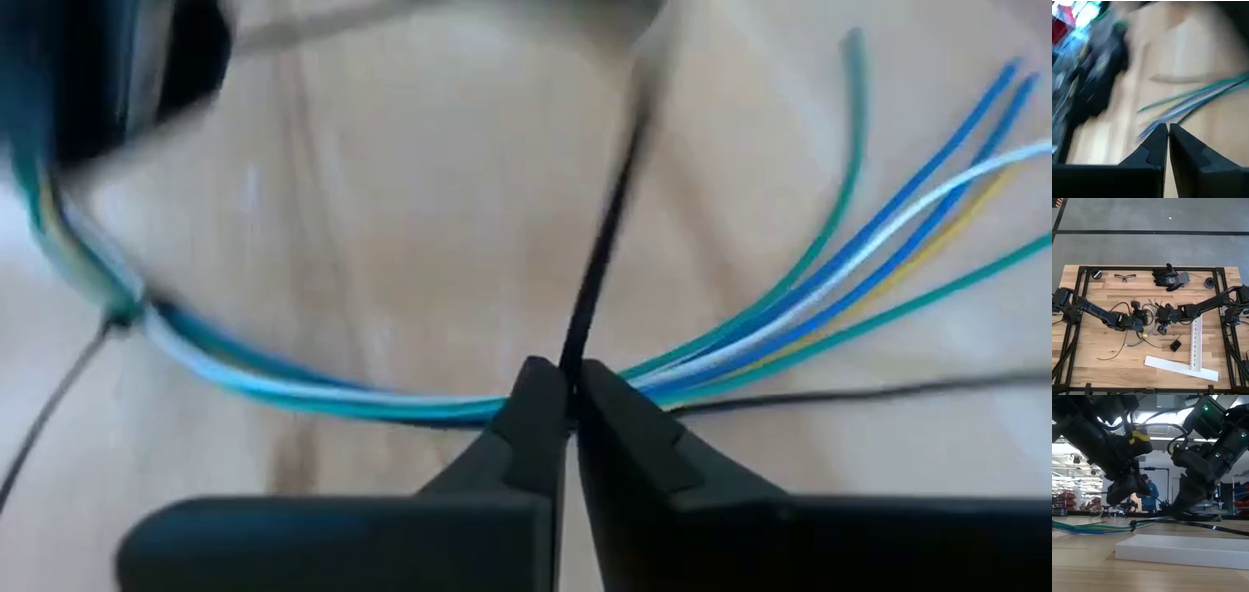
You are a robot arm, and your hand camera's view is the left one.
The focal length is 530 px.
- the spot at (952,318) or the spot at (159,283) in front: the spot at (952,318)
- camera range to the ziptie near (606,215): 15.2 centimeters
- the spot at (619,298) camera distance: 14.4 centimeters
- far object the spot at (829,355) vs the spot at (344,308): the spot at (344,308)
